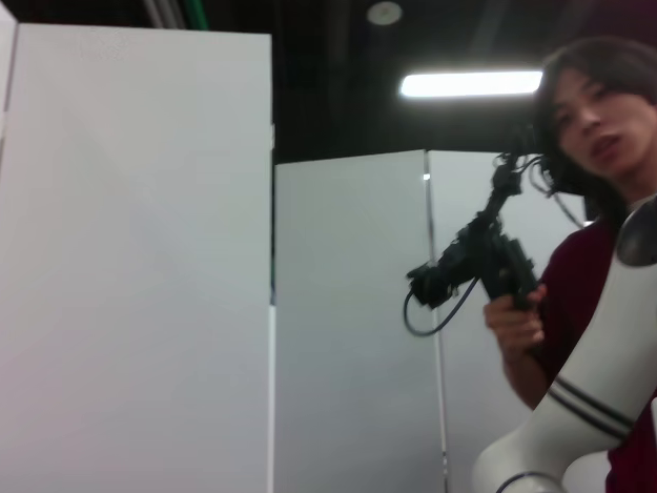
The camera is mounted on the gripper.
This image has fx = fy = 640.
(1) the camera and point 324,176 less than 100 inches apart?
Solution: yep
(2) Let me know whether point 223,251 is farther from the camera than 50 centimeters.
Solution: yep
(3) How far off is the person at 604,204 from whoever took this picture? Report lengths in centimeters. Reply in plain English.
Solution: From where the picture was taken, the person at 604,204 is about 105.3 centimeters away.
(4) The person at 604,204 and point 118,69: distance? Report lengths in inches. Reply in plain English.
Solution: The estimated distance from point 118,69 to the person at 604,204 is 31.8 inches.
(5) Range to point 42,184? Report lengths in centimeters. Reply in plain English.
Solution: From the lens, point 42,184 is about 94.3 centimeters away.
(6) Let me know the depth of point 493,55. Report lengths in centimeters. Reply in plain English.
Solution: The estimated depth of point 493,55 from the camera is 442.9 centimeters.
